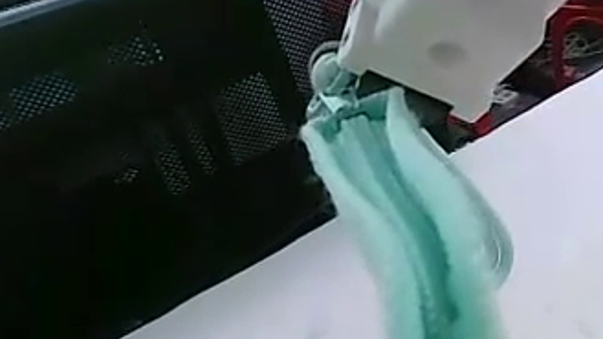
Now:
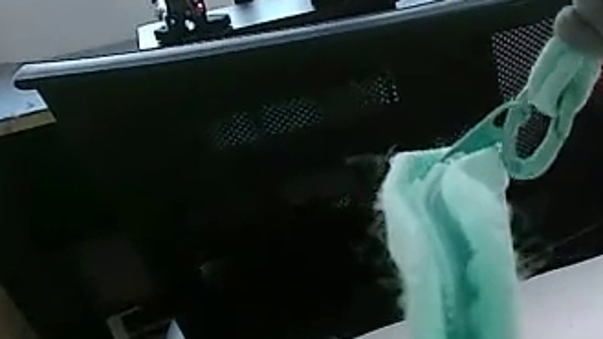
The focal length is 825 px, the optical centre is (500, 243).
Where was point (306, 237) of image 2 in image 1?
[89, 224]
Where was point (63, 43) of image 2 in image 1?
out of view
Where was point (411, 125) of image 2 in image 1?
[177, 88]
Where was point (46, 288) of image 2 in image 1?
out of view
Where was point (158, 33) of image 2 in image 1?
out of view
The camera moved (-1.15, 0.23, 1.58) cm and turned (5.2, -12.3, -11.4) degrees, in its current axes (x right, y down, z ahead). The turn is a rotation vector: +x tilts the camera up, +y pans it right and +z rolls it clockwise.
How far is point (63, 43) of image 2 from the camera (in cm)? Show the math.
Match in image 1: out of view, so can't triangulate
Depth by eye ≈ 188.3 cm
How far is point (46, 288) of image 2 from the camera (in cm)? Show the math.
Match in image 1: out of view, so can't triangulate
Depth by eye ≈ 152.1 cm
